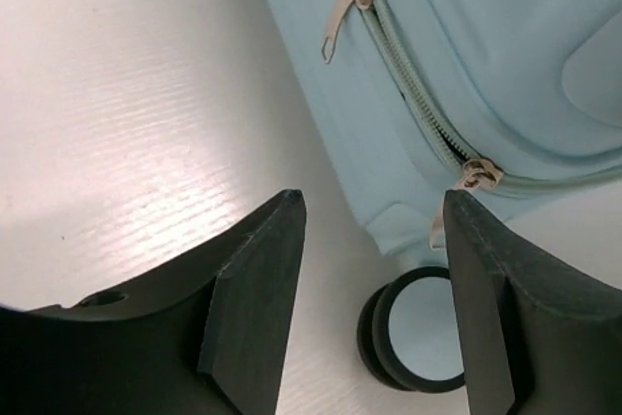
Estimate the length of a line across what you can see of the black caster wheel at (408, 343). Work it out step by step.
Actual size ~ 5.0 cm
Endpoints: (398, 281), (416, 390)
Size in pixels = sqrt((416 - 398)**2 + (390 - 281)**2) = 110 px
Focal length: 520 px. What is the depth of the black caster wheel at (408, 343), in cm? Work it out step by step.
Depth = focal length * actual size / size in pixels = 520 * 5.0 / 110 = 23.6 cm
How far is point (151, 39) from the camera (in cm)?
29.2
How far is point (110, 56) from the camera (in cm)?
27.8
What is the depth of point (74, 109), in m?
0.258
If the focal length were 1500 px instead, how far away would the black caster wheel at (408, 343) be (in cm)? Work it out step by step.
Depth = focal length * actual size / size in pixels = 1500 * 5.0 / 110 = 68.2 cm
